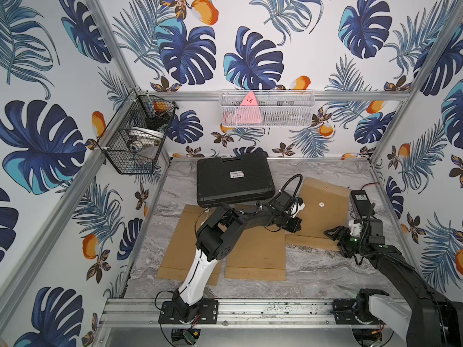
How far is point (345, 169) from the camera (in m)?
1.205
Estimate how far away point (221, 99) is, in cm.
94.2
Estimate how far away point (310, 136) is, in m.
1.163
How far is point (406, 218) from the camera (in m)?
0.992
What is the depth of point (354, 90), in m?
0.952
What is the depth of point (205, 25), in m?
0.755
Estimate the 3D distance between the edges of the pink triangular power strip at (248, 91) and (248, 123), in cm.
12.9
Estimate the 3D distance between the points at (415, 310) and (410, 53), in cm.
89.9
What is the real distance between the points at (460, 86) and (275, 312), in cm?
100.3
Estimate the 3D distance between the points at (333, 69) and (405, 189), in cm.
62.9
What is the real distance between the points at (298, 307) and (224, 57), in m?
0.979
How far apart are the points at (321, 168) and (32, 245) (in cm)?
114.0
